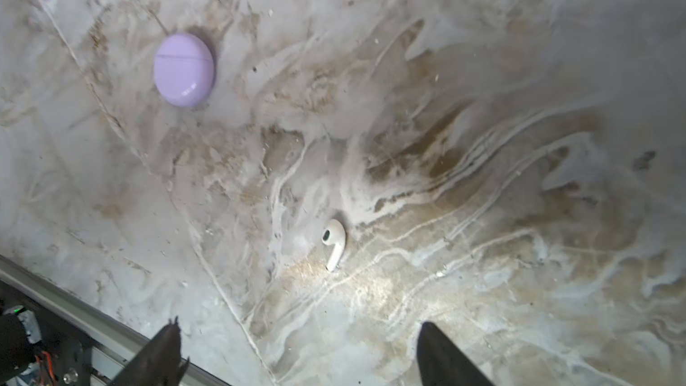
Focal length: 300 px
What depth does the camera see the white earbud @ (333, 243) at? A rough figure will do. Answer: About 193 millimetres from the camera.
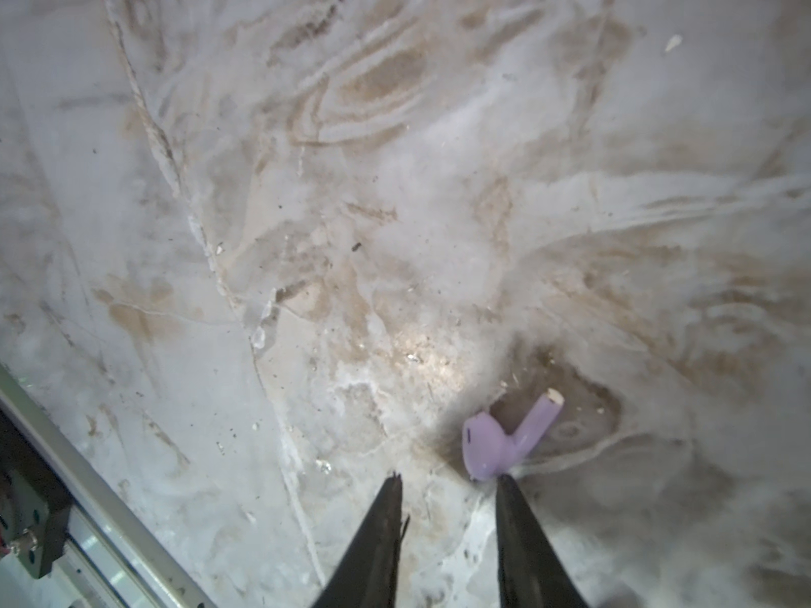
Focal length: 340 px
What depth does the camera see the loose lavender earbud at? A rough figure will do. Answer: About 99 millimetres from the camera.
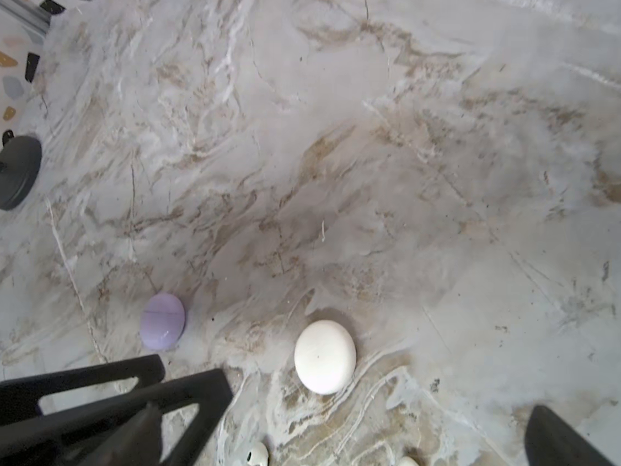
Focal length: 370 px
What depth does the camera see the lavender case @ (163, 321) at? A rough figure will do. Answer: About 355 millimetres from the camera.
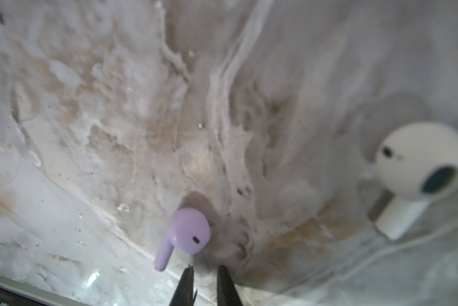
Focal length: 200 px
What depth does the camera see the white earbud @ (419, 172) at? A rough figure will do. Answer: About 39 millimetres from the camera.
